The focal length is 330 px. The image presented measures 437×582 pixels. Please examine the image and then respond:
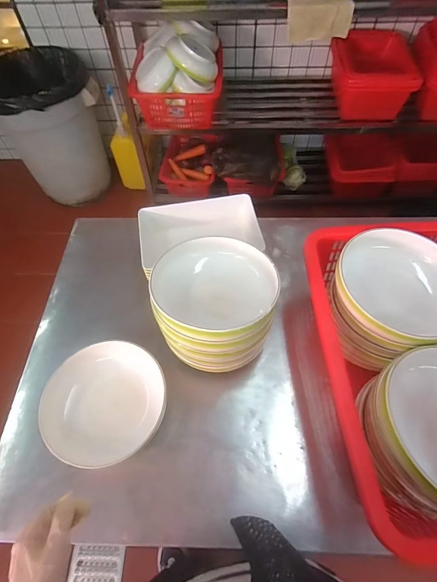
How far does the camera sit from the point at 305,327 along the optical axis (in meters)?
0.813

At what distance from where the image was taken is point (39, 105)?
1535 mm

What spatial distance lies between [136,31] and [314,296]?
176.1 cm

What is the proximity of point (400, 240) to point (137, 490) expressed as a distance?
0.704 metres

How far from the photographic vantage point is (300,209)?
2.157 m

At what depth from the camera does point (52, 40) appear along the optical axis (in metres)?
1.763

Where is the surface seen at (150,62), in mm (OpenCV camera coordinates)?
(-302, -1018, 1458)

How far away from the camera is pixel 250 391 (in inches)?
28.39

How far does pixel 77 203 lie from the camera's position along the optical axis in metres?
1.994

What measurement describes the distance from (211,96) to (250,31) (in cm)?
58.1

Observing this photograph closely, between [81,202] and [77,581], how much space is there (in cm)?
181.9

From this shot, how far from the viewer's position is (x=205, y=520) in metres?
0.616

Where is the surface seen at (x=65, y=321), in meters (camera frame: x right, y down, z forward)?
(-0.360, 0.071, 0.770)

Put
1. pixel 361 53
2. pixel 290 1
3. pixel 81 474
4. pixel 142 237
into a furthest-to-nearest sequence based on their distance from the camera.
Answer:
pixel 361 53, pixel 290 1, pixel 142 237, pixel 81 474

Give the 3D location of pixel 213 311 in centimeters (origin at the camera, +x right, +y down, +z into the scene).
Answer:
(-0.9, 4.0, 62.8)

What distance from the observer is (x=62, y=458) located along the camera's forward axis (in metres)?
0.615

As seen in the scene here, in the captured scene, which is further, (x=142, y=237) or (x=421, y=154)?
(x=421, y=154)

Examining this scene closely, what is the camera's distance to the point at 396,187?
1914 mm

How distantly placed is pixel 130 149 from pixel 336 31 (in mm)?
1174

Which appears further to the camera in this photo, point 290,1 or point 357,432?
point 290,1

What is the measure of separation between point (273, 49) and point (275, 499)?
6.731 ft

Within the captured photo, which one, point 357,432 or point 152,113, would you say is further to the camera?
point 152,113

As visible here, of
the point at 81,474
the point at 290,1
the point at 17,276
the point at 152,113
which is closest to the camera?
the point at 81,474
